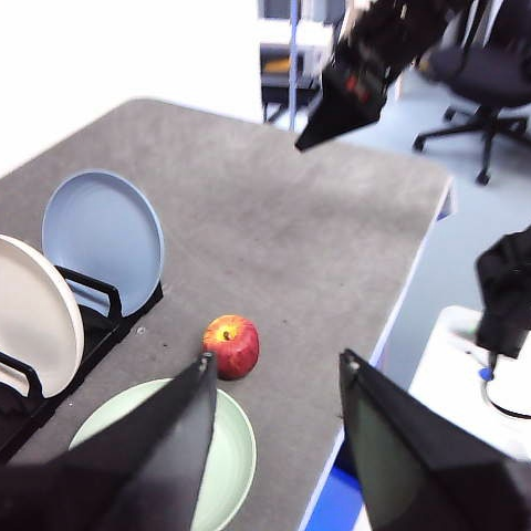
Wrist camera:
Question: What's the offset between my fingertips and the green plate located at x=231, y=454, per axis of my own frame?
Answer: Left: 0.050 meters, then down: 0.306 meters, then forward: 0.320 meters.

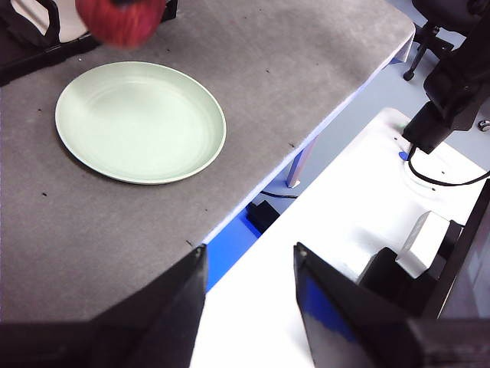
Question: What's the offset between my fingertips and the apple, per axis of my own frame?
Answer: Left: 0.121 meters, then up: 0.101 meters, then forward: 0.247 meters.

